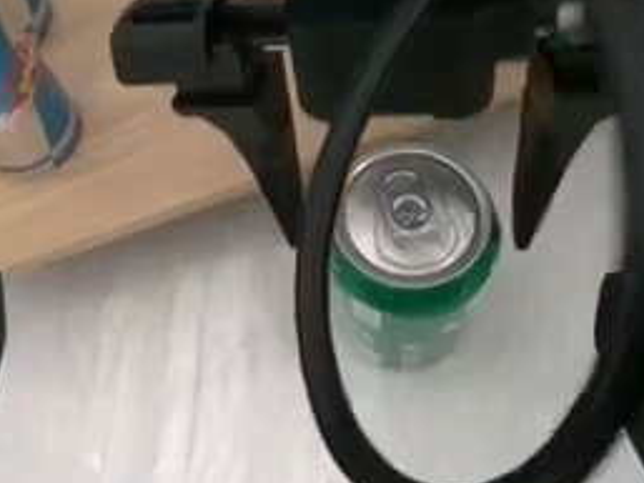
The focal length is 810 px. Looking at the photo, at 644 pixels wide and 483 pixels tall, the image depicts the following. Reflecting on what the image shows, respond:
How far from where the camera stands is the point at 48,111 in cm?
35.4

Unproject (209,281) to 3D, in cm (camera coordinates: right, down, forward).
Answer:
(-5.8, 2.0, 41.0)

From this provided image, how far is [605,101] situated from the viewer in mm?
253

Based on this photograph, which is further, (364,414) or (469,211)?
(364,414)

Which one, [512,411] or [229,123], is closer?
[229,123]

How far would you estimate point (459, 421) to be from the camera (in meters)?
0.38

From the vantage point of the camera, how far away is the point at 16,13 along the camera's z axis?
314mm

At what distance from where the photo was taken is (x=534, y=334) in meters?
0.39

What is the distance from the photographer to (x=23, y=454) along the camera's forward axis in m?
0.38

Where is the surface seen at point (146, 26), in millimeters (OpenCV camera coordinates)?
(-52, -64, 232)

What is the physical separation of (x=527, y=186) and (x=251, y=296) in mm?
164

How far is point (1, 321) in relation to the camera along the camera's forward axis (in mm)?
105

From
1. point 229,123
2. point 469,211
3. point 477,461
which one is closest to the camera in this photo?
point 229,123

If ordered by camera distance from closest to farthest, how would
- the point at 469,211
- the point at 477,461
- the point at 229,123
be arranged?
1. the point at 229,123
2. the point at 469,211
3. the point at 477,461

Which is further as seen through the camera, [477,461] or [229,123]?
[477,461]

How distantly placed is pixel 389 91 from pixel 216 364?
22.2cm

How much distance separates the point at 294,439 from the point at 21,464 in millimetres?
132

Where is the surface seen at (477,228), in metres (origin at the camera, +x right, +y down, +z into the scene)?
(0.051, -0.005, 0.287)

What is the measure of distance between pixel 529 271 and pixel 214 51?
22.3 centimetres

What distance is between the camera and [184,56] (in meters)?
0.23

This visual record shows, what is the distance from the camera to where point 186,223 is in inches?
16.57

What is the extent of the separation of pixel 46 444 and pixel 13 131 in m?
0.15

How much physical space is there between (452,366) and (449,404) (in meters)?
0.02
